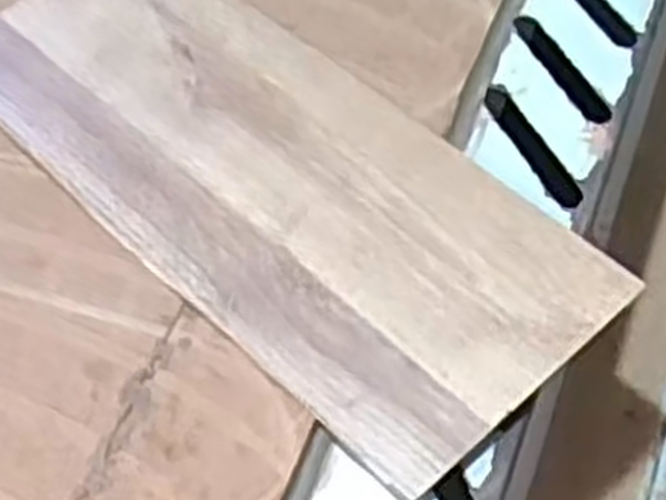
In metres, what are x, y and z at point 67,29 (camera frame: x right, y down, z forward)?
(-0.205, -0.170, 0.901)

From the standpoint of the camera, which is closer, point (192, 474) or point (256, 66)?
point (192, 474)

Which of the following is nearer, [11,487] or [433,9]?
[11,487]

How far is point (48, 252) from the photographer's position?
30.57 inches

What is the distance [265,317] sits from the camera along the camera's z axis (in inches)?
28.68

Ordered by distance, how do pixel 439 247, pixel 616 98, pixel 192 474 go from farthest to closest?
pixel 616 98 → pixel 439 247 → pixel 192 474

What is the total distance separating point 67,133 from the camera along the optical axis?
0.840 m

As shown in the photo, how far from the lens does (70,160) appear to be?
2.693 feet

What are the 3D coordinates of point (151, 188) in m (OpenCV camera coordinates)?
(-0.124, -0.042, 0.795)

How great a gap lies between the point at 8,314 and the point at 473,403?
0.308 metres

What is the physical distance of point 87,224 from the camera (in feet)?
2.580

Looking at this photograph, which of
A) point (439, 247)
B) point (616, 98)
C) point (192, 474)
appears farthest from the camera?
point (616, 98)

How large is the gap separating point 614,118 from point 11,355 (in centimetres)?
44.4

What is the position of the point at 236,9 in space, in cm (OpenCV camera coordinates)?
(-7.4, -18.6, 90.5)

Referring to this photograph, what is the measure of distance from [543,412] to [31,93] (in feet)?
1.487

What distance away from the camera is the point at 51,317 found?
2.451 ft

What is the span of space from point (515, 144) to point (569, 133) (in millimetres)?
40

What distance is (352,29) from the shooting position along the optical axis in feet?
2.916

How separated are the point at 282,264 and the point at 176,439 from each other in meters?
0.137

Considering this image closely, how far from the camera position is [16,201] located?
807 millimetres

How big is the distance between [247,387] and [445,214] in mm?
179

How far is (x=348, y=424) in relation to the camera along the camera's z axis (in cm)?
67.8

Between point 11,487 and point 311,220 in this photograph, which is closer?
point 11,487
